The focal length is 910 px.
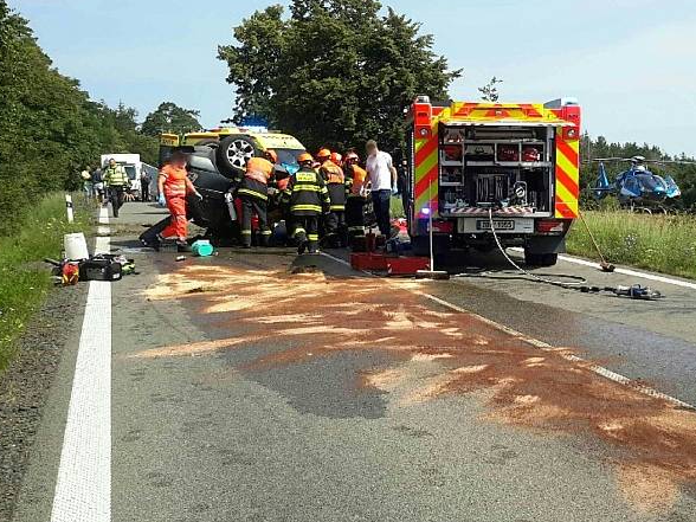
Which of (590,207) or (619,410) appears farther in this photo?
(590,207)

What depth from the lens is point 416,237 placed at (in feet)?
42.5

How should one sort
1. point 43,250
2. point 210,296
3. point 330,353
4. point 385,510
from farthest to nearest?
point 43,250 → point 210,296 → point 330,353 → point 385,510

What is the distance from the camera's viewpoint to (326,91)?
34160 mm

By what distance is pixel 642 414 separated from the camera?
5.14 metres

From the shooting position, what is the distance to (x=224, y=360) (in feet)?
22.6

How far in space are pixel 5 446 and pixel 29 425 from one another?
1.26 feet

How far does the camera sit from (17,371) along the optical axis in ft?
21.8

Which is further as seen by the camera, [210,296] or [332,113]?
[332,113]

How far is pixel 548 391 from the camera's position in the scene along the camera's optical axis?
5.70 metres

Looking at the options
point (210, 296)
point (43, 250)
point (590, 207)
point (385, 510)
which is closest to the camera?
point (385, 510)

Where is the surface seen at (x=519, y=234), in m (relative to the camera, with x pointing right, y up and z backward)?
(2.37, 0.36, -12.59)

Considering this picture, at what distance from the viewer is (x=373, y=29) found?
119 feet

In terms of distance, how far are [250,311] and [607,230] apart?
8915 millimetres

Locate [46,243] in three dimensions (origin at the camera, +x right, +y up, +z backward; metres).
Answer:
(-5.47, 0.33, -16.79)

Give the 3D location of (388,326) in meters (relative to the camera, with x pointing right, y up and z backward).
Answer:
(0.37, -0.58, -8.16)

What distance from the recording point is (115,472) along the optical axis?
4440mm

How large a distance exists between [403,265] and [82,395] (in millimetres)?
6794

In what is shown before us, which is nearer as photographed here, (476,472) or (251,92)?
(476,472)

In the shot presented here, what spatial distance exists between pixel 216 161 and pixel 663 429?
1293cm

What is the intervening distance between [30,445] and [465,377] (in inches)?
109

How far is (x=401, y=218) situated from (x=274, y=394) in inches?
479

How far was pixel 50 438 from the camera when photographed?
498 centimetres
